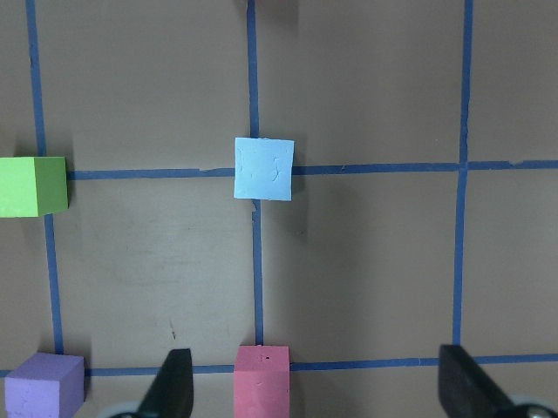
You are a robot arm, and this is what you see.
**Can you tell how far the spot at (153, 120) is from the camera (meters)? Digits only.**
0.454

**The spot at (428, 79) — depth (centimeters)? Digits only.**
45.5

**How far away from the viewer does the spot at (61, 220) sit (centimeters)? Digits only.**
46.5

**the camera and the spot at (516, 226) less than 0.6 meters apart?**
Yes.

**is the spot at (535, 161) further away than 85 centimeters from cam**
No.

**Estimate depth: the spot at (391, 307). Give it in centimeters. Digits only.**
48.5

